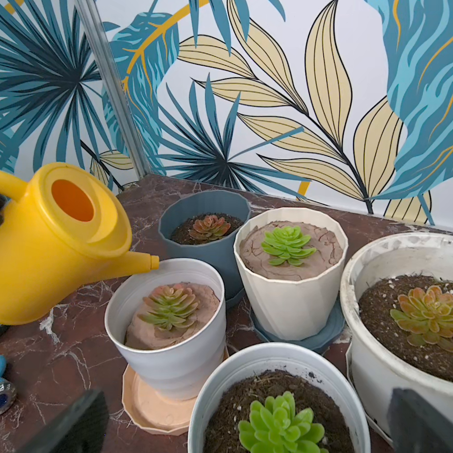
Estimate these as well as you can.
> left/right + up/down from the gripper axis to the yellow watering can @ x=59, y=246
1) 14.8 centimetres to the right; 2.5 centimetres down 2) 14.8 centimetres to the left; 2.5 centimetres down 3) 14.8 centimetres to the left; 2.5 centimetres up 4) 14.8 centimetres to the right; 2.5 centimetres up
2)
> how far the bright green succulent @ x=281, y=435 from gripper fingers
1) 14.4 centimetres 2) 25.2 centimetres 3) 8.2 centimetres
1)
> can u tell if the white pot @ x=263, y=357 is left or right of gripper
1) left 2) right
2)
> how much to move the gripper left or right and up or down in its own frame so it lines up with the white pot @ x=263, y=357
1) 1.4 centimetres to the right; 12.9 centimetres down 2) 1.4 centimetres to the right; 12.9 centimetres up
1)
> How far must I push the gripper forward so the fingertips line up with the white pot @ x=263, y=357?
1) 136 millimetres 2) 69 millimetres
1)
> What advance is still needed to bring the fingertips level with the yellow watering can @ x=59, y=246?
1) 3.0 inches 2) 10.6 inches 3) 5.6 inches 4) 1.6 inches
3)
